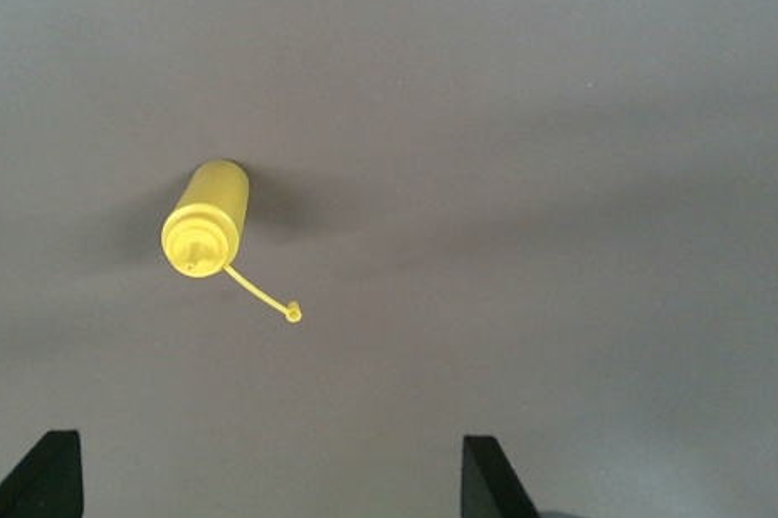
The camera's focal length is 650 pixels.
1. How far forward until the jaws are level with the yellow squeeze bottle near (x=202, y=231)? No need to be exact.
0.23 m more.
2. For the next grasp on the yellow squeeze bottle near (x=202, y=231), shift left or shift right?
The yellow squeeze bottle near (x=202, y=231)? left.
